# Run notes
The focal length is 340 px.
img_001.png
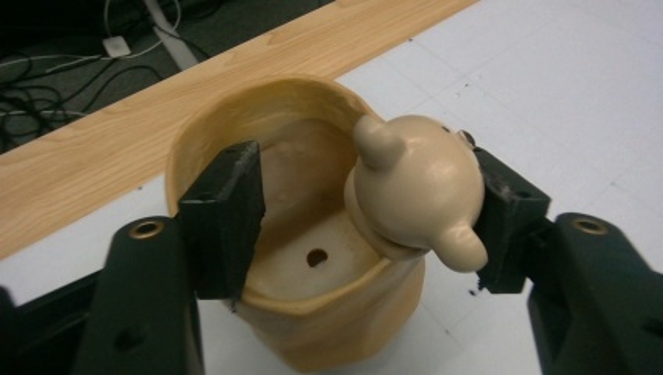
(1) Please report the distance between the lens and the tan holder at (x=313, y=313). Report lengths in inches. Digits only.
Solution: 2.7
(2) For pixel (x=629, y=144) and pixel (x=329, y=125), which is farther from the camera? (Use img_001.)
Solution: pixel (x=629, y=144)
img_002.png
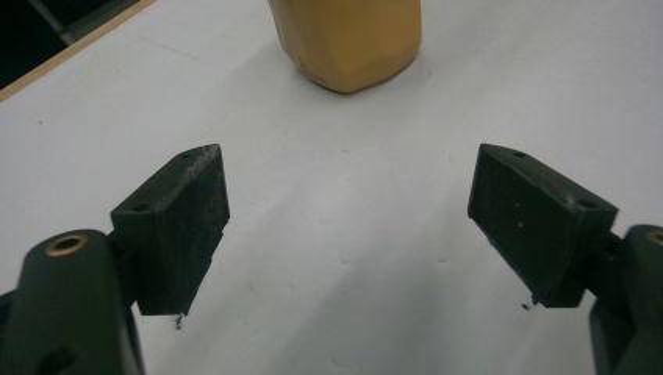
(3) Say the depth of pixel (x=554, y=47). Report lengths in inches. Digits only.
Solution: 6.8
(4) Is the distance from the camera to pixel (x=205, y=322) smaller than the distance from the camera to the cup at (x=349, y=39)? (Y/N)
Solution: Y
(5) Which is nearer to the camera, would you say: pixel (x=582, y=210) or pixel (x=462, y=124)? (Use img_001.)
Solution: pixel (x=582, y=210)
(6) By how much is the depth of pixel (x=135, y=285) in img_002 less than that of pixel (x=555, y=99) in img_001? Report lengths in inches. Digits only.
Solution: 5.2
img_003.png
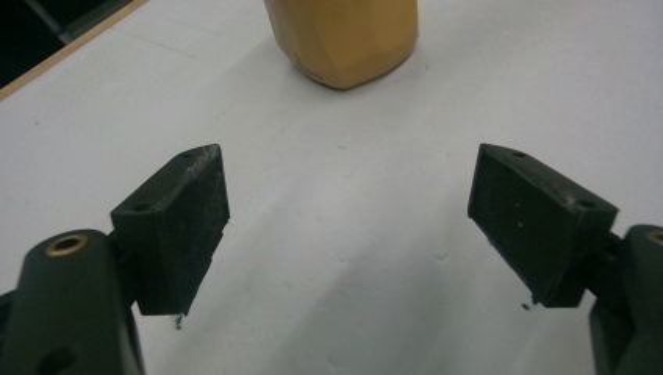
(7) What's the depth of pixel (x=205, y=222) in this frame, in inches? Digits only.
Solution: 3.6
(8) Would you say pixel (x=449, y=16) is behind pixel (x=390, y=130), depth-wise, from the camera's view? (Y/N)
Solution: Y
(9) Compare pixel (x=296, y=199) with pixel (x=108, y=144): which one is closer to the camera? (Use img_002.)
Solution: pixel (x=296, y=199)
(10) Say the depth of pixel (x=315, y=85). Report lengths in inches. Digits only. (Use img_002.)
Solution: 8.0
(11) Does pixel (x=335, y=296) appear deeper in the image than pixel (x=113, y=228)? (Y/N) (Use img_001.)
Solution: N
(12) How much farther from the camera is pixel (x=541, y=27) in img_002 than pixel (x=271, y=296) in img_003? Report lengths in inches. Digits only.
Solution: 2.1
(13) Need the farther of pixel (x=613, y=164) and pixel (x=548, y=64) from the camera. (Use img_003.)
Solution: pixel (x=548, y=64)
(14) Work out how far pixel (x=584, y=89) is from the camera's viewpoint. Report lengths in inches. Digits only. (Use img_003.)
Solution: 5.8
